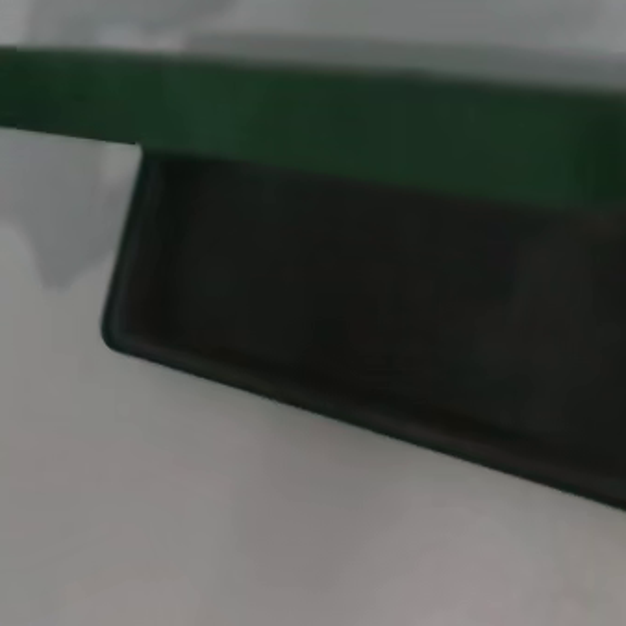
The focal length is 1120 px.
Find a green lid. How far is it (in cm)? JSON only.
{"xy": [550, 147], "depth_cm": 16.5}
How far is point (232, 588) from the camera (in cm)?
27.1
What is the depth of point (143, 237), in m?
0.294
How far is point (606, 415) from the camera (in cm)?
22.3
